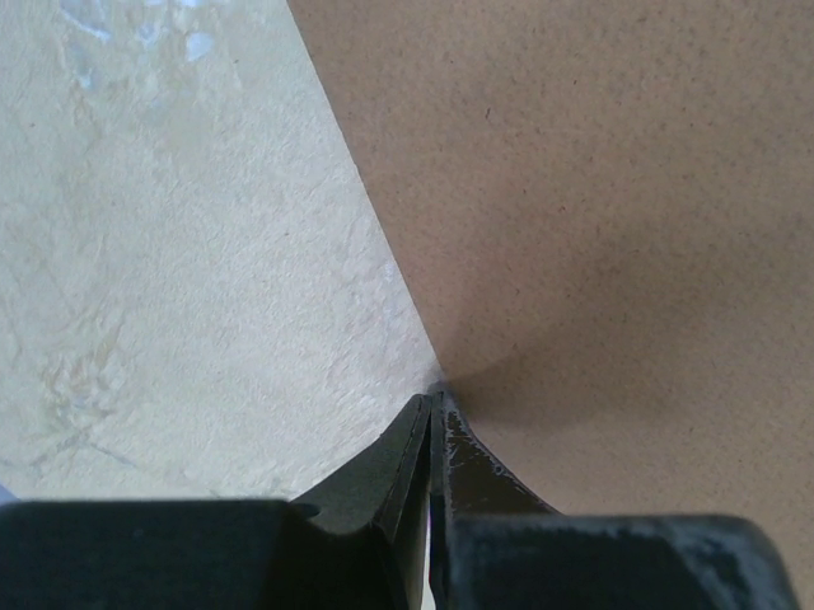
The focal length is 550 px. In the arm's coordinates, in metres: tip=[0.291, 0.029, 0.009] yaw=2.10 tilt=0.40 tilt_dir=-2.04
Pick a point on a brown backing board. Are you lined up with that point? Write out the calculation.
Brown backing board: pixel (679, 181)
Where the gripper would land: (437, 398)
Error right in the image ≈ 0.051 m
Error up in the image ≈ 0.064 m
Image right, in the arm's axes = (cos(yaw), sin(yaw)) = (cos(2.10), sin(2.10)) = (-0.505, 0.863)
Image up, in the arm's axes = (-sin(yaw), cos(yaw)) = (-0.863, -0.505)
Move = error right × image right + error up × image up = 0.051 × (-0.505, 0.863) + 0.064 × (-0.863, -0.505) = (-0.081, 0.012) m
Goal = tip + move = (0.291, 0.029) + (-0.081, 0.012) = (0.210, 0.041) m
Distance to move = √((-0.081)² + 0.012²) = 0.082 m
Lined up (within 0.02 m)? 0.082 ≥ 0.02, so no
